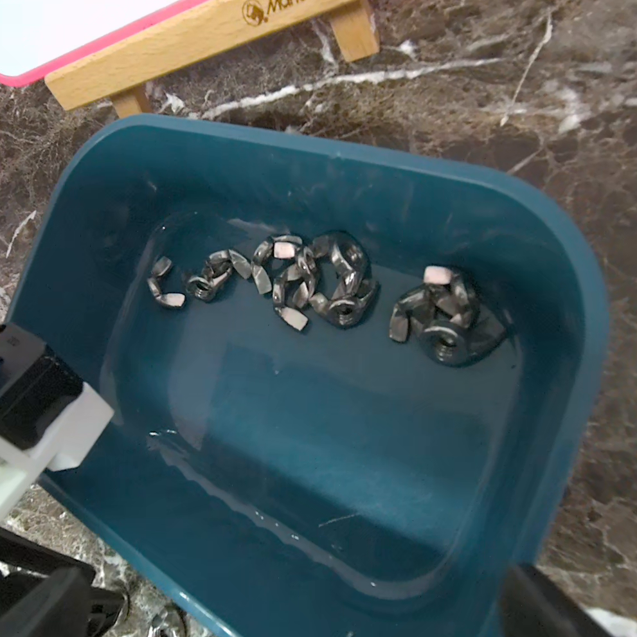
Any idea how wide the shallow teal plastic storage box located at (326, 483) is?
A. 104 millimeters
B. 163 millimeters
B
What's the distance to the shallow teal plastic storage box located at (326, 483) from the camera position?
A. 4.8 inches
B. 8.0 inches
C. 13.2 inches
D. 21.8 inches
B
